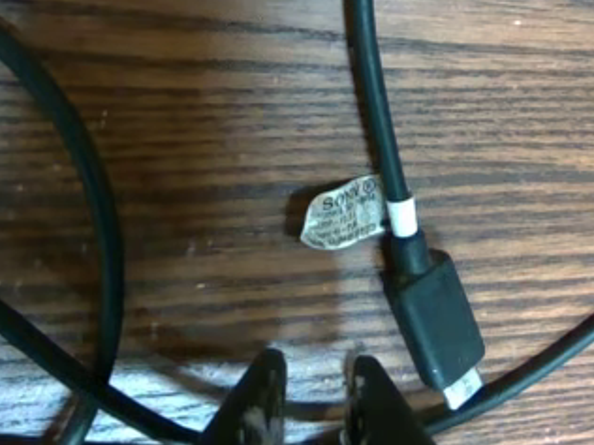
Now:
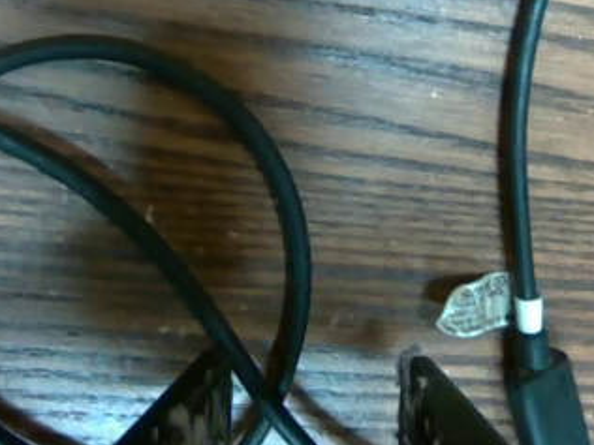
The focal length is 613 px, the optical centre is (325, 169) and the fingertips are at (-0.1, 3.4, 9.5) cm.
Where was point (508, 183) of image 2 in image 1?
[361, 74]
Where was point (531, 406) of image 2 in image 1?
[414, 312]
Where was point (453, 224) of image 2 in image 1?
[308, 128]
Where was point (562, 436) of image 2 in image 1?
[452, 338]
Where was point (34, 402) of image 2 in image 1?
out of view
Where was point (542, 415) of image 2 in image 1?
[427, 320]
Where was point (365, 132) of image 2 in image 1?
[191, 34]
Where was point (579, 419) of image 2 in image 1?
[469, 318]
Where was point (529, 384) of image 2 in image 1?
[409, 290]
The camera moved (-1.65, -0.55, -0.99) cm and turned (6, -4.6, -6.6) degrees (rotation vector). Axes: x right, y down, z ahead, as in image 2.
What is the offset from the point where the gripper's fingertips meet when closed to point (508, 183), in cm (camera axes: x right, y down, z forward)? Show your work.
Same point in image 1: (361, 74)
Lens distortion: small
With the camera's turn undone = (361, 74) rotated by (-6, 4.6, 6.6) degrees = (417, 146)
Disparity in x = 417 − 508 = -91 px
Pixels from centre = 417 − 325 = 92 px
Depth = (focal length × move right − pixels from centre × move ahead) ÷ disparity = (613 × (-1.65) − 92 × (-0.99)) ÷ (-91) = (-1011.45 − (-91.08)) ÷ (-91) = -920.37 ÷ (-91) = 10.1 cm
Right of the camera = (x − centre x) × depth ÷ focal length = (508 − 325) × 10.1 ÷ 613 = 3.0 cm
Down from the camera = (y − centre y) × depth ÷ focal length = (183 − 169) × 10.1 ÷ 613 = 0.2 cm
Offset = (right, down, depth) − fingertips = (3.0, 0.2, 10.1) − (-0.1, 3.4, 9.5) = (3.1, -3.2, 0.6) cm
Is that point where the fingertips would close? no
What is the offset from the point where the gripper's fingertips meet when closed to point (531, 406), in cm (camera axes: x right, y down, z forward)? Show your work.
Same point in image 1: (414, 312)
Lens distortion: small
With the camera's turn undone = (414, 312) rotated by (-6, 4.6, 6.6) degrees = (447, 397)
Disparity in x = 447 − 531 = -84 px
Pixels from centre = 447 − 325 = 122 px
Depth = (focal length × move right − pixels from centre × move ahead) ÷ disparity = (613 × (-1.65) − 122 × (-0.99)) ÷ (-84) = (-1011.45 − (-120.78)) ÷ (-84) = -890.67 ÷ (-84) = 10.6 cm
Right of the camera = (x − centre x) × depth ÷ focal length = (531 − 325) × 10.6 ÷ 613 = 3.6 cm
Down from the camera = (y − centre y) × depth ÷ focal length = (406 − 169) × 10.6 ÷ 613 = 4.1 cm
Offset = (right, down, depth) − fingertips = (3.6, 4.1, 10.6) − (-0.1, 3.4, 9.5) = (3.7, 0.7, 1.1) cm
Is that point where the fingertips would close? maybe
